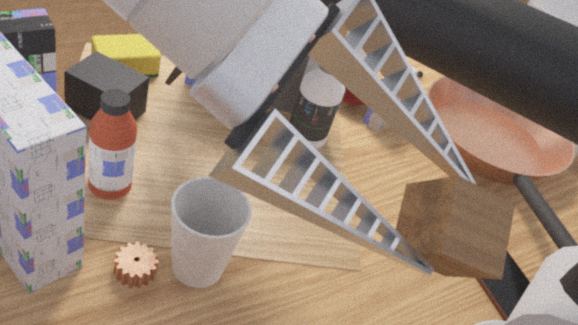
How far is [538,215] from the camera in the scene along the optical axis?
0.801 meters

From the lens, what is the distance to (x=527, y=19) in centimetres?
46.0

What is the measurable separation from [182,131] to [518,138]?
55.4cm

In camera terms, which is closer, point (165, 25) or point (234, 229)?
point (165, 25)

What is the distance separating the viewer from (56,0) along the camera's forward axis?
7.115 feet

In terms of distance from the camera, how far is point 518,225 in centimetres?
85.1

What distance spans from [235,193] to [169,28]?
0.382 m

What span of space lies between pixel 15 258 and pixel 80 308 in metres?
0.080

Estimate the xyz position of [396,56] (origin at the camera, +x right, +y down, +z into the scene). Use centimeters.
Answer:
(5.7, -5.6, 31.9)

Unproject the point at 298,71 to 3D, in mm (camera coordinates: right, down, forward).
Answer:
(13, -129, 852)

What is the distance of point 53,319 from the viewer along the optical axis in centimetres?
58.2

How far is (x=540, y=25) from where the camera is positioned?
45.6 cm

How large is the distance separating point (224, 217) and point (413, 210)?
1.141ft

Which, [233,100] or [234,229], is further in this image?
[234,229]

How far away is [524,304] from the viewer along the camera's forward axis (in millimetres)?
545

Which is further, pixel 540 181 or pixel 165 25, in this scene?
pixel 540 181

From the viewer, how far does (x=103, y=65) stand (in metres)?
0.780
